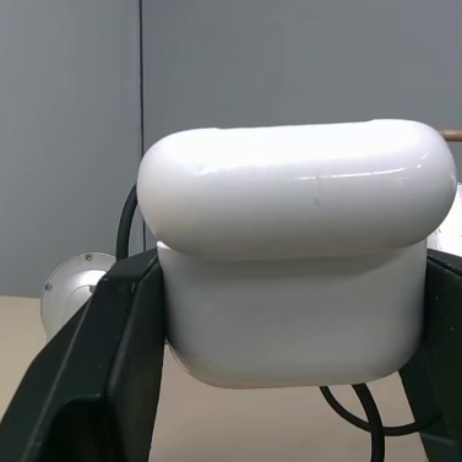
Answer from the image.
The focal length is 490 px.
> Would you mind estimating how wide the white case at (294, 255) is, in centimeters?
4.6 cm
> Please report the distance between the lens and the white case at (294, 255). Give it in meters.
0.078 m
